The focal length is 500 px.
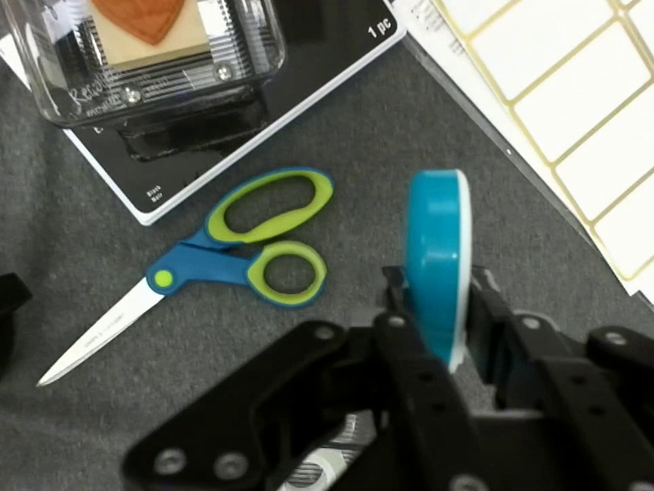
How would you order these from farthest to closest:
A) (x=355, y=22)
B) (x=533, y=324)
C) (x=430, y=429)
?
(x=355, y=22), (x=533, y=324), (x=430, y=429)

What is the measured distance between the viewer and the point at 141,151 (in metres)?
0.287

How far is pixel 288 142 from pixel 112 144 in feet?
0.328

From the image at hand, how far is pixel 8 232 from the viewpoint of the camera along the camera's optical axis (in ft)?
0.971

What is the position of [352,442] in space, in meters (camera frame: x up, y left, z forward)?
(-0.131, -0.017, 0.329)

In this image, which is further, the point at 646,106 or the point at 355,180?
the point at 646,106

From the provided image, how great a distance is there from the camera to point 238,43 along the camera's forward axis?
27.6 centimetres

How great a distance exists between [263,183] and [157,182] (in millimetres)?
60

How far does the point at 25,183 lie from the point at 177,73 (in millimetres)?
112

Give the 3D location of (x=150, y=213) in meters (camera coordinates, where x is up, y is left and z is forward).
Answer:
(0.019, 0.101, 0.291)

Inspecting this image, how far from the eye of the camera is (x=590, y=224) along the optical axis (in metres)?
0.344

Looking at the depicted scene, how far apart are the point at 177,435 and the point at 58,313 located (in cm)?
25.4

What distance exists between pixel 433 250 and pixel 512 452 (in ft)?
0.257

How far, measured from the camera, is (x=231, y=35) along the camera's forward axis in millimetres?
274

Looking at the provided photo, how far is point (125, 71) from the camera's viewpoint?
0.862 feet

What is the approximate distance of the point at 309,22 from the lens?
0.971 ft

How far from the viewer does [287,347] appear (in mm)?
114

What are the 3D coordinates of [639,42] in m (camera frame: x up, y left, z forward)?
(0.140, -0.216, 0.338)

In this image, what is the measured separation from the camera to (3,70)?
287 mm

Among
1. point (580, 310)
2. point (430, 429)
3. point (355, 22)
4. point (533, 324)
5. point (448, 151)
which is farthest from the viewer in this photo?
point (580, 310)

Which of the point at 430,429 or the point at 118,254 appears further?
the point at 118,254

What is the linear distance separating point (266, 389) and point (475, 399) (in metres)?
0.285

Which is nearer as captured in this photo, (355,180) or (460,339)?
(460,339)
